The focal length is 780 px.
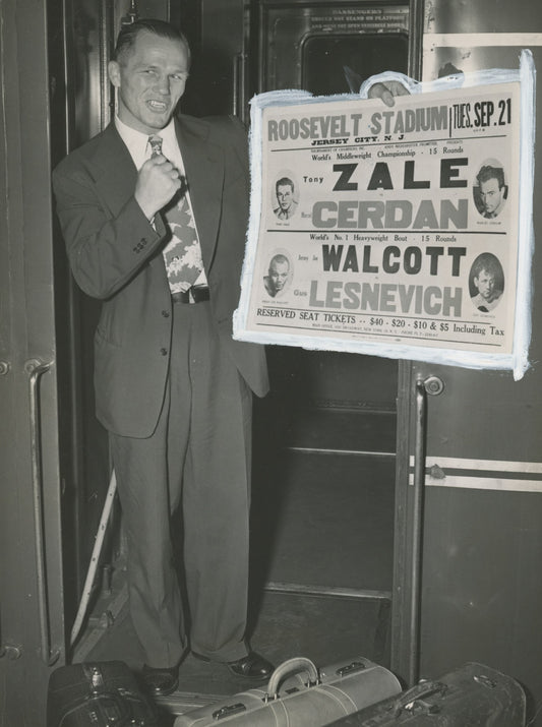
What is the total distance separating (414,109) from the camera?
2.03 metres

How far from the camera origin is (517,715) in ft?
6.91

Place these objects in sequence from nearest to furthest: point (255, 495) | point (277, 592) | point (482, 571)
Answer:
point (482, 571) < point (277, 592) < point (255, 495)

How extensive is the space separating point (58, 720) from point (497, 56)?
6.85 feet

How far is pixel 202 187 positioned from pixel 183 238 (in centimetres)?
17

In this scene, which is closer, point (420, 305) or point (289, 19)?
point (420, 305)

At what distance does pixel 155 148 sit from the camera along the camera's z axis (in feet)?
7.93

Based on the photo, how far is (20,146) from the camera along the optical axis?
91.9 inches

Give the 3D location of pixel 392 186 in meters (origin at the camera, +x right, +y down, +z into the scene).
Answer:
(0.32, -0.47, 2.08)

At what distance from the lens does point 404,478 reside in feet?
7.55

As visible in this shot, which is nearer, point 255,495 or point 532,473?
point 532,473

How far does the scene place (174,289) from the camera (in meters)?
2.57

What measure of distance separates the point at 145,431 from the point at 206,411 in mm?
224

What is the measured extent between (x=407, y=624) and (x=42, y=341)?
1.40 m

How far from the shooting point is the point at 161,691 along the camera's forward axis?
271 cm

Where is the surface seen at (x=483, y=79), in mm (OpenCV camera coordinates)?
(543, -724, 2002)

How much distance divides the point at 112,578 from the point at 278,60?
396 cm

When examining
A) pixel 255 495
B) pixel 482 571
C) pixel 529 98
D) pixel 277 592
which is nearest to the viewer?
pixel 529 98

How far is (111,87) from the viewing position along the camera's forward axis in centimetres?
328

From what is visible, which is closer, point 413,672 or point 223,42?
point 413,672

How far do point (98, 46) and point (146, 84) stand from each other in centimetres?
100

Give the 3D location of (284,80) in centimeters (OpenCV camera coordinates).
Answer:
(10, -208, 578)

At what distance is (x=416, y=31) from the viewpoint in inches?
83.0
